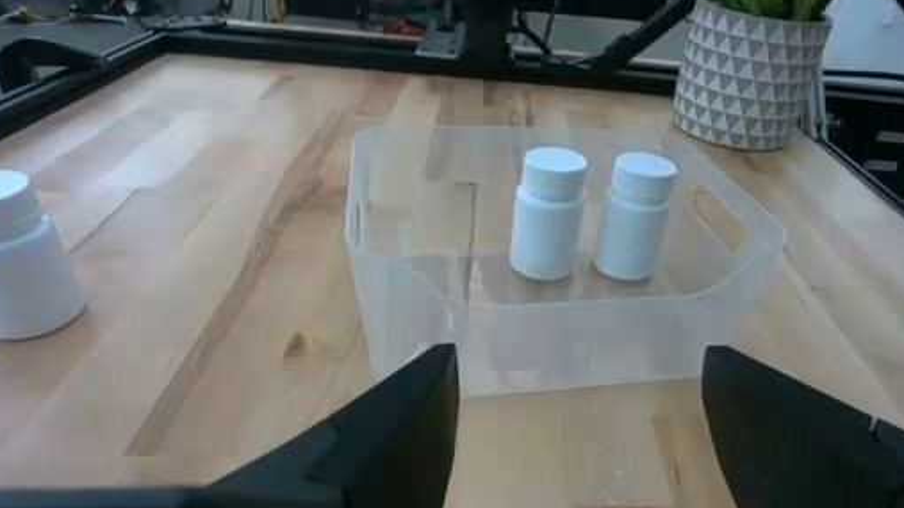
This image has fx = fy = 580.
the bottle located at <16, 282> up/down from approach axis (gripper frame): Down by 3.8 cm.
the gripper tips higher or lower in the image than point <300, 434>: Higher.
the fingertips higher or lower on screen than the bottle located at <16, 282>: Lower.
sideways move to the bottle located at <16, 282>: Left by 24.2 cm.
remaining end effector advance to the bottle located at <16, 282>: 14.3 cm.
